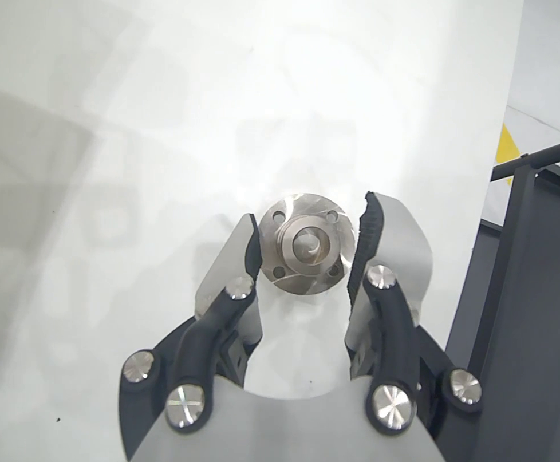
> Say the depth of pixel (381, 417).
About 54 mm from the camera.
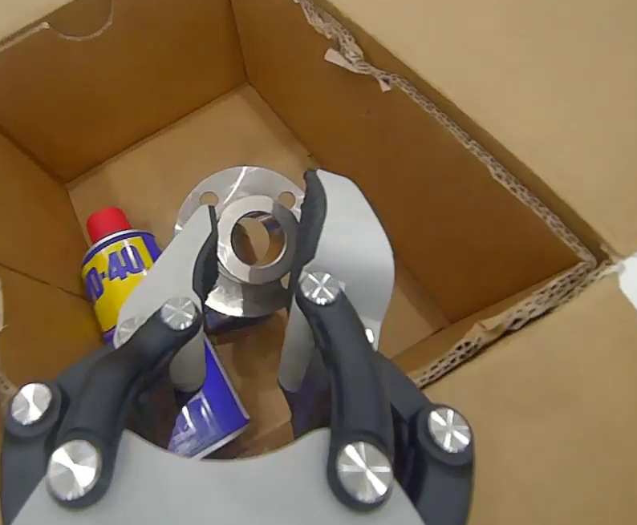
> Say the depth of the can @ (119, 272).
About 241 mm from the camera.
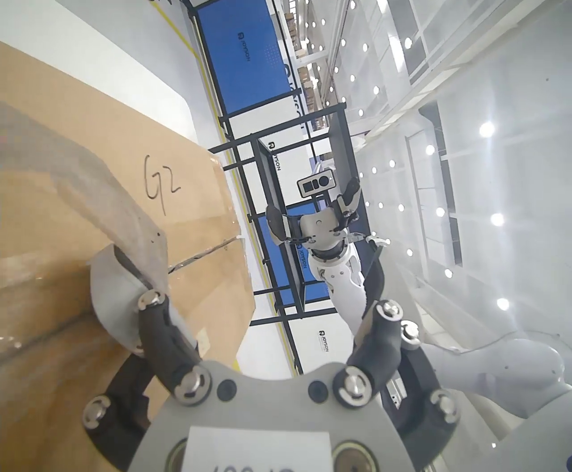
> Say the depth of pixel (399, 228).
About 6339 mm from the camera.
